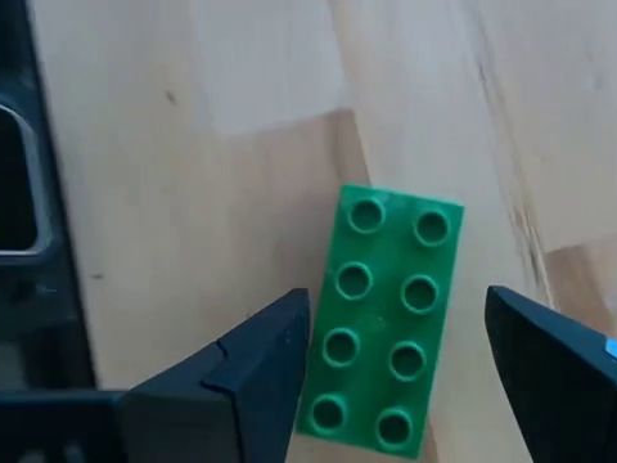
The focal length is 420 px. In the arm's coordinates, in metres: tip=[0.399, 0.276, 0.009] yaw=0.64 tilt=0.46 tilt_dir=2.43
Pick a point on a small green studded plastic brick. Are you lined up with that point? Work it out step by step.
Small green studded plastic brick: pixel (393, 248)
Going straight down, the gripper lands at: (403, 302)
Gap right in the image: about -0.002 m
Gap up in the image: about 0.014 m
Image right, in the arm's axes = (cos(yaw), sin(yaw)) = (cos(0.64), sin(0.64)) = (0.802, 0.597)
Image up, in the arm's axes = (-sin(yaw), cos(yaw)) = (-0.597, 0.802)
Move = gap right * image right + gap up * image up = -0.002 * (0.802, 0.597) + 0.014 * (-0.597, 0.802) = (-0.010, 0.010) m
Target = tip + move = (0.399, 0.276) + (-0.010, 0.010) = (0.389, 0.286) m
Distance to move = sqrt((-0.010)^2 + 0.010^2) = 0.014 m
Lined up (within 0.02 m)? 0.014 < 0.02, so yes
